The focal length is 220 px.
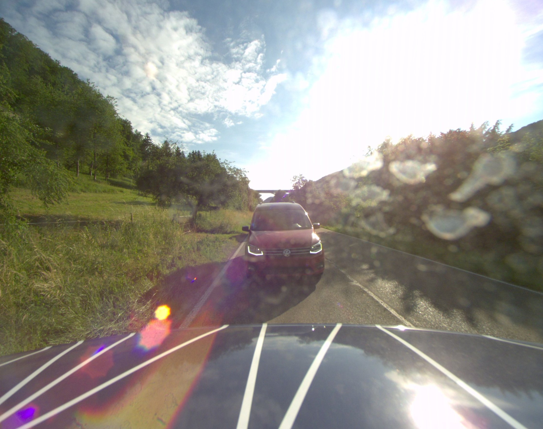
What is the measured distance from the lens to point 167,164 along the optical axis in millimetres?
18193

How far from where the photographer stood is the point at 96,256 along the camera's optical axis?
557 centimetres

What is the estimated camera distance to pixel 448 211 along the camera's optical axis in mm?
11452

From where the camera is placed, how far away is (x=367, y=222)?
19.4 m

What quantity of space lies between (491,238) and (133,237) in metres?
14.4

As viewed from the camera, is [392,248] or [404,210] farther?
[404,210]

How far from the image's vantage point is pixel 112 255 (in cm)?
618

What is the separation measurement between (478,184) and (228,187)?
1620cm

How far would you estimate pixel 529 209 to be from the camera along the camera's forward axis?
7868 millimetres

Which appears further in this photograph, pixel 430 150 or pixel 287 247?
pixel 430 150

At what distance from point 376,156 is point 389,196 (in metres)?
7.74

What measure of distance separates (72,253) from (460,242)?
1544cm

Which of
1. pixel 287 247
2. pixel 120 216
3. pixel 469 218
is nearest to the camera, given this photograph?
pixel 287 247

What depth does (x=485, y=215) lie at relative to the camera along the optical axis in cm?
913

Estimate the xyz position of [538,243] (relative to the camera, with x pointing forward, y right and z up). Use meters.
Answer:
(8.18, 9.52, -1.05)

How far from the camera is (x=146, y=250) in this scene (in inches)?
296

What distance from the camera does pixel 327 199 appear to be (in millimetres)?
29830

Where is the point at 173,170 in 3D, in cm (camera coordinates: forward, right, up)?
(1755, -798, 353)

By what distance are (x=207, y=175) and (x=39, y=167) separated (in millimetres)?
13633

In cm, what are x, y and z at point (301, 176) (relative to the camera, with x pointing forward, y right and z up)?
(6706, 893, 1140)

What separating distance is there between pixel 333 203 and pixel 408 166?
13313 millimetres

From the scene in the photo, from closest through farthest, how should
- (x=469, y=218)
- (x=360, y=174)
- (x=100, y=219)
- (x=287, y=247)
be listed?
(x=287, y=247) → (x=469, y=218) → (x=100, y=219) → (x=360, y=174)

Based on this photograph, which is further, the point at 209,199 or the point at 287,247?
the point at 209,199
